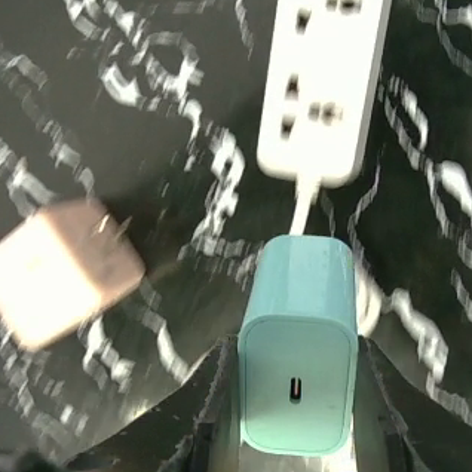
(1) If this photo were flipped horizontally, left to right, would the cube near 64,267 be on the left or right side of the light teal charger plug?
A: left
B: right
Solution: B: right
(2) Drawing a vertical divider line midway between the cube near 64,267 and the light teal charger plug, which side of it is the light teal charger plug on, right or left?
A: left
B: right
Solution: B: right
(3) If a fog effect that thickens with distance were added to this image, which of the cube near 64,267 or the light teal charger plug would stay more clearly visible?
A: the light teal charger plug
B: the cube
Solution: A: the light teal charger plug
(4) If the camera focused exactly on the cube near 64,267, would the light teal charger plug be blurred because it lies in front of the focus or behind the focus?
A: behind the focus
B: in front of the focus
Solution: B: in front of the focus
